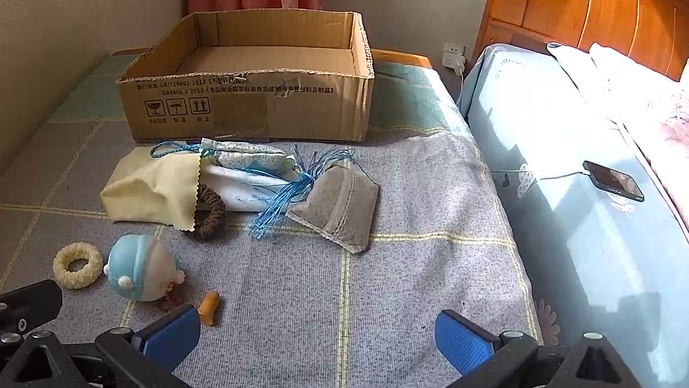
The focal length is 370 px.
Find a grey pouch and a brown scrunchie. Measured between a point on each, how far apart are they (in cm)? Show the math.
Grey pouch: pixel (337, 208), depth ~ 27.5 cm
Brown scrunchie: pixel (209, 223), depth ~ 26.7 cm
Difference across the image ~ 9.7 cm
Depth difference = 27.5 - 26.7 = 0.8 cm
Total distance = sqrt(difference across the image**2 + depth difference**2) = sqrt(9.7**2 + 0.8**2) = 9.7 cm
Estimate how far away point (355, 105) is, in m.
0.326
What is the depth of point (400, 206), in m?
0.311
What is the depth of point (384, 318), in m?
0.239
